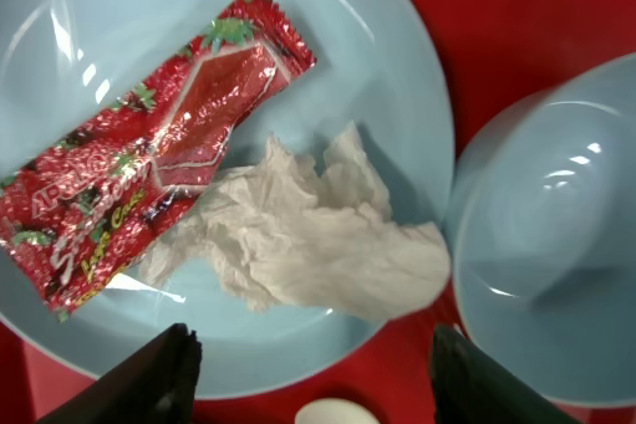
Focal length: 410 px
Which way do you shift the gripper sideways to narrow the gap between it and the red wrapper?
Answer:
left
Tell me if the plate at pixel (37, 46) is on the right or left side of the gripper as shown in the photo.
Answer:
left
